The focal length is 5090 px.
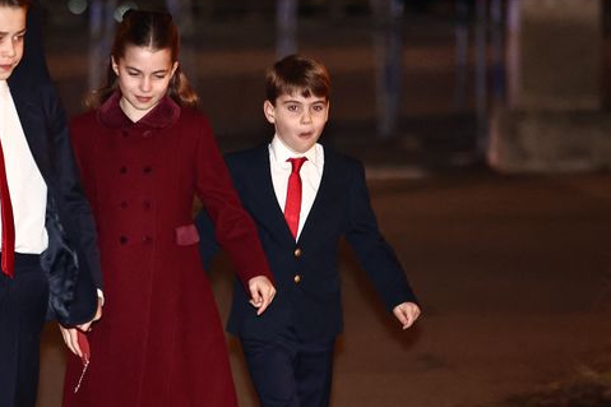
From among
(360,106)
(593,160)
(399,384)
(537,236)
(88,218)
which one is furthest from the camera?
(360,106)

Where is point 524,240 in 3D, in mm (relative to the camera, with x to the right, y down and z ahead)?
(1176, 198, 27341)

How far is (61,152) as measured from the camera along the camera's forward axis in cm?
1263

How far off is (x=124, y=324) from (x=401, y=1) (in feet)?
91.1

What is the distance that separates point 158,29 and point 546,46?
68.6ft

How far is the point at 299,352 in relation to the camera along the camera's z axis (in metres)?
14.2

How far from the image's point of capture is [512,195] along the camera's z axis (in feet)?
103

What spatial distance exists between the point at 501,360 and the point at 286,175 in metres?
6.44

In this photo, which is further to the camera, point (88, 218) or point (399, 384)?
point (399, 384)

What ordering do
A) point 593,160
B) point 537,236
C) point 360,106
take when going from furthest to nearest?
point 360,106
point 593,160
point 537,236

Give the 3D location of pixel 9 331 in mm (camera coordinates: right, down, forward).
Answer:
(-728, 314, 12517)

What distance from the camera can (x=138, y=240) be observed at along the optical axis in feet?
43.9

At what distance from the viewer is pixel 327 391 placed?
14.3m

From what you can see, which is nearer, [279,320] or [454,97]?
[279,320]

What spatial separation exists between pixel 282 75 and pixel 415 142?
23.7m

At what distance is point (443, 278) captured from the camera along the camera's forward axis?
983 inches

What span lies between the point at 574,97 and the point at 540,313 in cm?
1146

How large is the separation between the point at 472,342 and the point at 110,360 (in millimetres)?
8141

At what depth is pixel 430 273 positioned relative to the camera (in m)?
25.3

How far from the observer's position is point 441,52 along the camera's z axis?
3870 centimetres

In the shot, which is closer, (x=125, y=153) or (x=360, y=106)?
(x=125, y=153)

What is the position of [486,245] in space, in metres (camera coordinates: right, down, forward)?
(0.96, 0.22, 27.06)

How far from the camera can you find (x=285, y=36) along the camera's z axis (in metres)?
36.6
